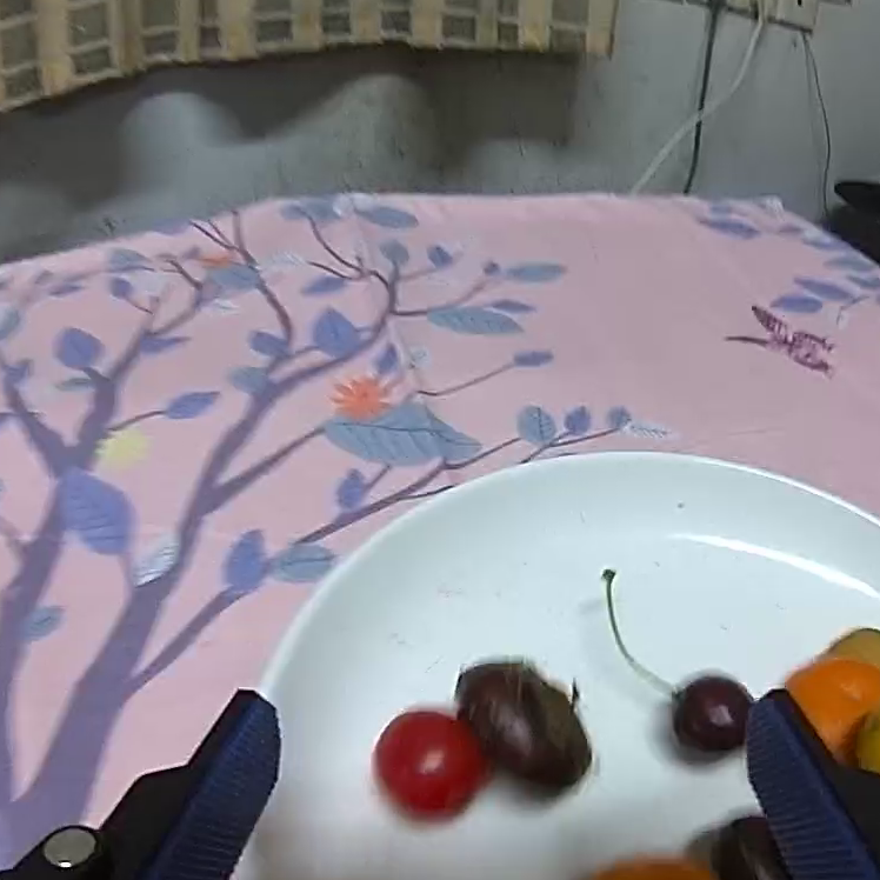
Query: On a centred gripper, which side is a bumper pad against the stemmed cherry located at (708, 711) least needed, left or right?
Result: left
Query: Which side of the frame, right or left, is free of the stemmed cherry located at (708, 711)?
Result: left
